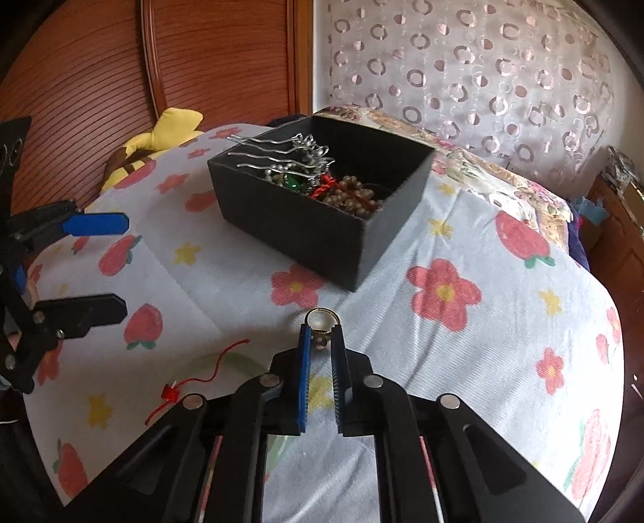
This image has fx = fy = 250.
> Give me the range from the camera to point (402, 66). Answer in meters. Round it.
About 1.29 meters
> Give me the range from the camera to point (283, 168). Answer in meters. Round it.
About 0.21 meters
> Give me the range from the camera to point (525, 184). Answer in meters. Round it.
About 0.80 meters
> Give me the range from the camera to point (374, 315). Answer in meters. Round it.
About 0.14 meters
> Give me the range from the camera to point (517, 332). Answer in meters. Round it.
About 0.13 meters
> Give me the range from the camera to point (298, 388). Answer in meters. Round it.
About 0.08 meters
